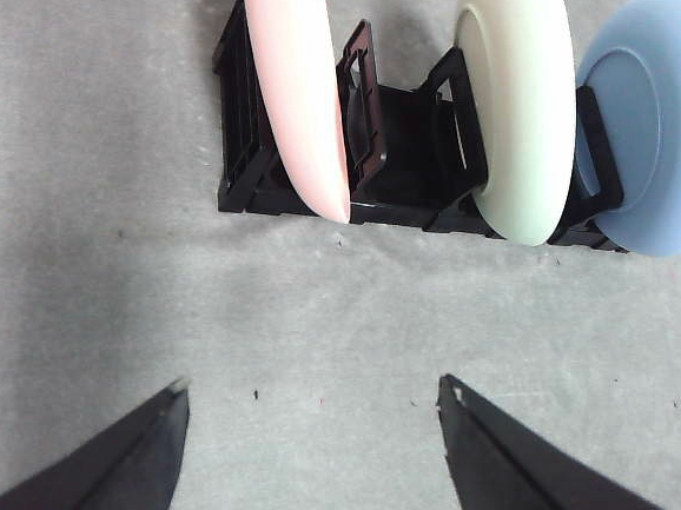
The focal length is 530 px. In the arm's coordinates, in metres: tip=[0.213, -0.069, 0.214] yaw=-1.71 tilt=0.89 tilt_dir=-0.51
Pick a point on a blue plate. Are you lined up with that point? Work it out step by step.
Blue plate: pixel (632, 65)
Going straight down, the gripper lands at: (168, 469)
Offset right in the picture ≈ 0.269 m
Offset up in the picture ≈ 0.267 m
Picture right, in the arm's axes = (cos(yaw), sin(yaw)) = (cos(-1.71), sin(-1.71)) = (-0.139, -0.990)
Picture up, in the arm's axes = (-sin(yaw), cos(yaw)) = (0.990, -0.139)
Move = offset right × picture right + offset up × picture up = 0.269 × (-0.139, -0.990) + 0.267 × (0.990, -0.139) = (0.227, -0.303) m
Target = tip + move = (0.213, -0.069) + (0.227, -0.303) = (0.440, -0.372) m
Length of the move = √(0.227² + (-0.303)²) = 0.379 m
Lined up (within 0.02 m)? 0.379 ≥ 0.02, so no
